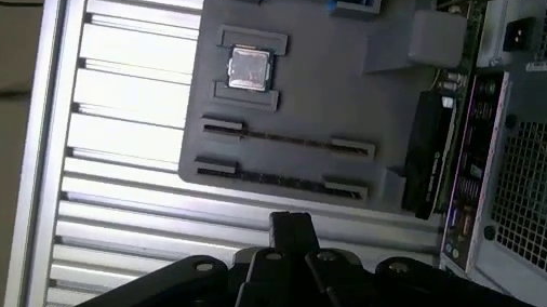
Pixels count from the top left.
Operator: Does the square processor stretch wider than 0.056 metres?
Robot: Nope
